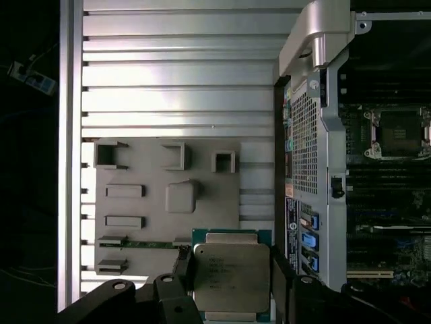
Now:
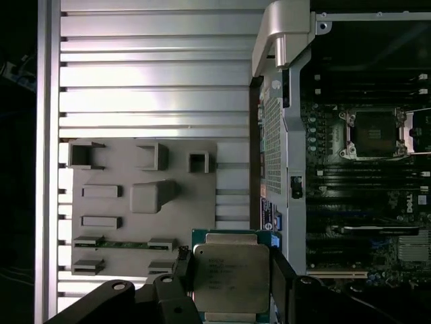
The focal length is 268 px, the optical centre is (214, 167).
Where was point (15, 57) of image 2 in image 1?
[22, 56]
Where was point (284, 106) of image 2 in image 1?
[322, 106]
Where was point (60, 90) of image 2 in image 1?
[82, 90]
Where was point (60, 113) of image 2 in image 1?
[82, 113]
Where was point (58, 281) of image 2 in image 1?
[81, 280]
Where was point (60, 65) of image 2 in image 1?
[82, 65]
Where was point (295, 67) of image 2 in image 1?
[332, 67]
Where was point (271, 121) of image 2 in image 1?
[301, 120]
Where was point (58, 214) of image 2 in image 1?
[81, 214]
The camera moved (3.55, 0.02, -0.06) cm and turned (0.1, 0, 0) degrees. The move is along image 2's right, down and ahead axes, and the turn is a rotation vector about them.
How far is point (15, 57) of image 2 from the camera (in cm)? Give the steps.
In image 1: (22, 56)
Lens distortion: small
With the camera's turn undone = (22, 56) rotated by (-0.1, 0, 0) degrees = (22, 57)
Shift in x = 22 - 15 = 7 px, too small to triangulate
Depth by eye ~ 124.8 cm
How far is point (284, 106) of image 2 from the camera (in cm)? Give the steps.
In image 1: (322, 106)
Lens distortion: small
With the camera's turn undone = (322, 106) rotated by (-0.1, 0, 0) degrees = (322, 106)
Shift in x = 322 - 284 = 38 px
Pixels from centre = 322 - 214 = 108 px
Depth = (focal length * move right - pixels from centre * move ahead) / shift = (268 * 3.55 - 108 * (-0.06)) / 38 = (951.4 - (-6.48)) / 38 = 957.88 / 38 = 25.2 cm
